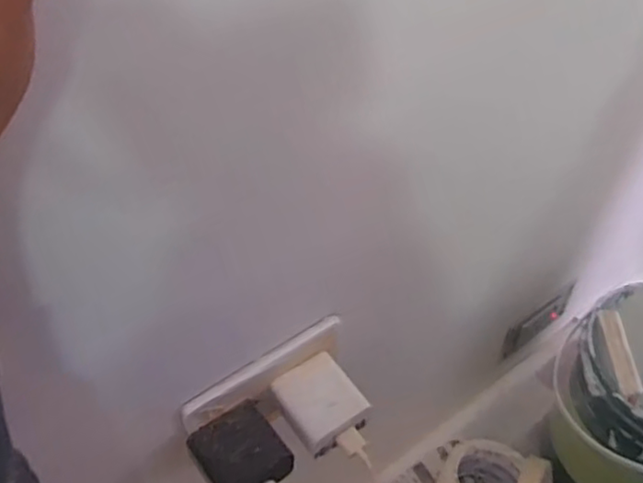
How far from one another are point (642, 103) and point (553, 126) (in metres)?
0.118

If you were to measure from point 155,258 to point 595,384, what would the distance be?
16.80 inches

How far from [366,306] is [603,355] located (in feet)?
0.819

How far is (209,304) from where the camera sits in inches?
15.01

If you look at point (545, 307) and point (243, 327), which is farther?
point (545, 307)

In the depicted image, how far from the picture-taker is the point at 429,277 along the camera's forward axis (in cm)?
51.5

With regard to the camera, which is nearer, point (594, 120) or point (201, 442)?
point (201, 442)

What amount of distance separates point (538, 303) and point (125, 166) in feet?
1.894

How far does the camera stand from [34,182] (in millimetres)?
255

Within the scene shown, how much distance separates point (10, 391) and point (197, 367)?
115 millimetres

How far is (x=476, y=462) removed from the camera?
2.324ft

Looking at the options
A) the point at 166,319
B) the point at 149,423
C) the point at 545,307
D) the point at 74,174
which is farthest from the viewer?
the point at 545,307

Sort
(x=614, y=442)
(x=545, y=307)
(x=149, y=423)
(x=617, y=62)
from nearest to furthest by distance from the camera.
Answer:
(x=149, y=423) < (x=617, y=62) < (x=614, y=442) < (x=545, y=307)

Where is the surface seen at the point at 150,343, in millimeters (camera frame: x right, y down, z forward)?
(-94, 56, 370)

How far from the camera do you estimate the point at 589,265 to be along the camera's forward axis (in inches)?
30.93

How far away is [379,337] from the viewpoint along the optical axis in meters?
0.522

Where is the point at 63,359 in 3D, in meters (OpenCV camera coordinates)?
(-0.124, 0.057, 0.328)

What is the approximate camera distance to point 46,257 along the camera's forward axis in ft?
0.922

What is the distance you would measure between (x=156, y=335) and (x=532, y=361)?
1.880 ft

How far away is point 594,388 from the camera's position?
57.8 cm

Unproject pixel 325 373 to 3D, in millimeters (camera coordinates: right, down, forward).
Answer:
(3, 90, 453)

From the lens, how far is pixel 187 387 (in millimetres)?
410

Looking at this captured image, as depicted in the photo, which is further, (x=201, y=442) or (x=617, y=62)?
(x=617, y=62)
